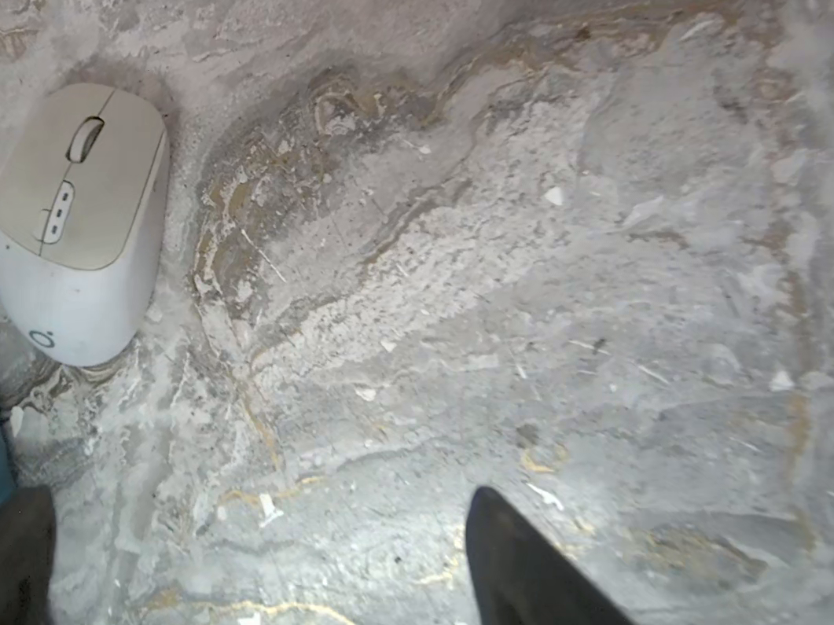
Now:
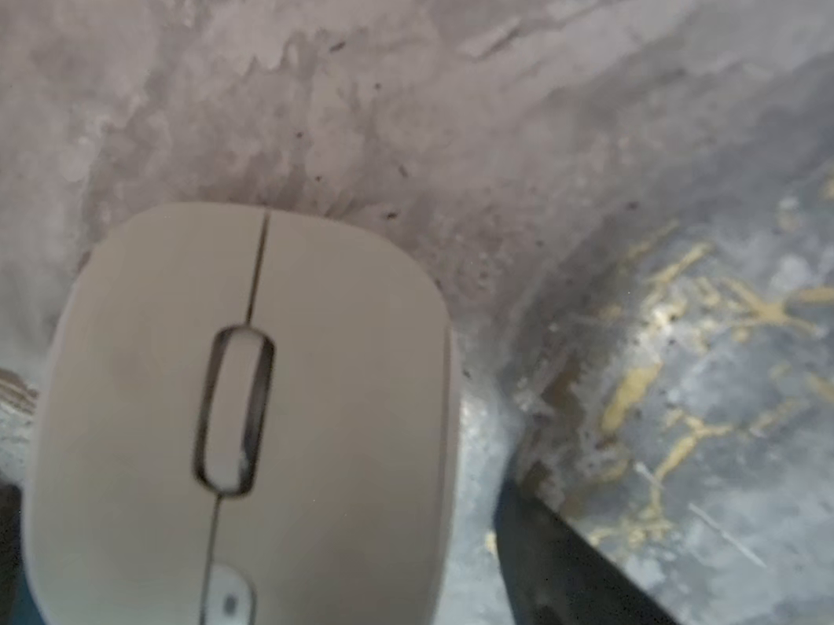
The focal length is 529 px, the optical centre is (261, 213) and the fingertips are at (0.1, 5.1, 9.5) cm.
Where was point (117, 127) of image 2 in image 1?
[75, 70]
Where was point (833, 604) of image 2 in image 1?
[308, 300]
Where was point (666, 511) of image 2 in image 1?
[253, 254]
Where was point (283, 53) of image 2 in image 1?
[139, 52]
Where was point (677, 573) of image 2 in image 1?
[257, 288]
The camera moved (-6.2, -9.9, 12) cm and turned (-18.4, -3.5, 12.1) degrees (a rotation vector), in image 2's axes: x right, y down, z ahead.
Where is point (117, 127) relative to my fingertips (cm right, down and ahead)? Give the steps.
Same point in image 1: (75, 70)
Lens distortion: small, but non-square pixels can throw off triangulation
Depth ≈ 9.1 cm
Right of the camera = (x − centre x) × depth ÷ focal length = (117 − 261) × 9.1 ÷ 529 = -2.5 cm
Down from the camera = (y − centre y) × depth ÷ focal length = (127 − 213) × 9.1 ÷ 529 = -1.5 cm
Offset = (right, down, depth) − fingertips = (-2.5, -1.5, 9.1) − (0.1, 5.1, 9.5) = (-2.6, -6.6, -0.4) cm
Between the fingers? no
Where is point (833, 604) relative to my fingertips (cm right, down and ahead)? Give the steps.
Same point in image 1: (308, 300)
Lens distortion: small
Corrected for the turn = (308, 300) rotated by (18.4, 3.5, -12.1) degrees = (340, 114)
Shift in x = 340 − 833 = -493 px
Pixels from centre = 340 − 261 = 79 px
Depth = (focal length × move right − pixels from centre × move ahead) ÷ shift = (529 × (-6.2) − 79 × 12) ÷ (-493) = (-3279.8 − 948) ÷ (-493) = -4227.8 ÷ (-493) = 8.6 cm
Right of the camera ≈ 9.3 cm
Down from the camera ≈ 5.9 cm
Offset = (right, down, depth) − fingertips = (9.3, 5.9, 8.6) − (0.1, 5.1, 9.5) = (9.2, 0.8, -0.9) cm
Between the fingers? no
